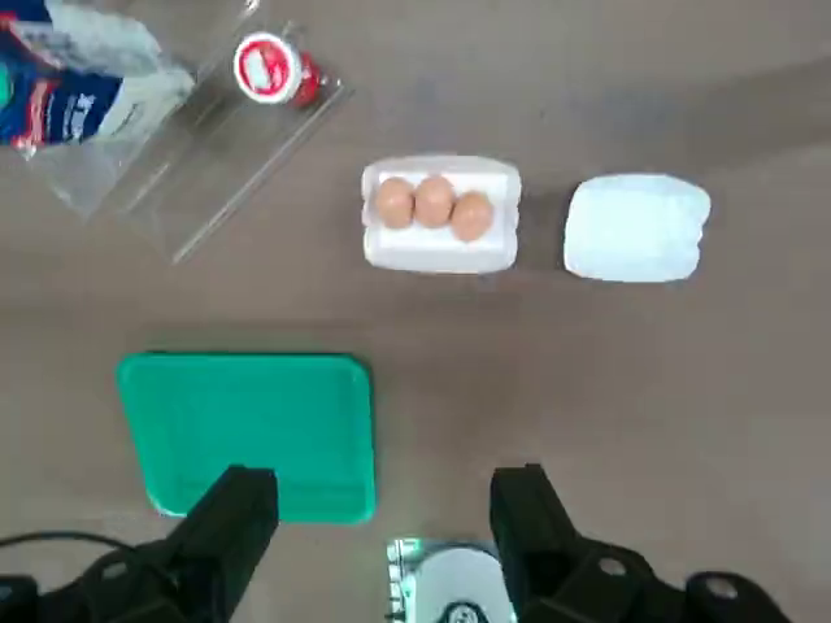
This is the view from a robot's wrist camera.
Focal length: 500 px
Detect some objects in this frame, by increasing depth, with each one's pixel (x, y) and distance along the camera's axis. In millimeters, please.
- blue white plastic package: [69, 74], 328 mm
- white container lid: [268, 69], 432 mm
- brown egg: [434, 197], 539 mm
- brown egg: [394, 200], 540 mm
- brown egg: [473, 213], 543 mm
- white food container: [416, 248], 568 mm
- clear plastic tray: [178, 183], 580 mm
- green plastic tray: [305, 418], 678 mm

